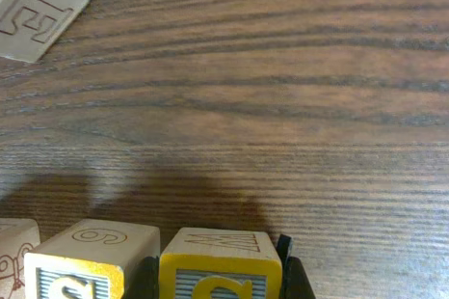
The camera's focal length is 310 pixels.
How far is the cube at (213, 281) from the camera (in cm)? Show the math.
Physical span ≈ 3.0 cm
Opposite edges: (159, 281), (280, 283)
Apparent span = √((280 − 159)² + (283 − 281)²) = 121 px
Distance from the camera = focal length × physical span / apparent span = 310 × 3.0 / 121 = 7.7 cm
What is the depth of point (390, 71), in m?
0.093
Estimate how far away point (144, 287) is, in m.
0.072
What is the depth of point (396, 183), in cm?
9.7
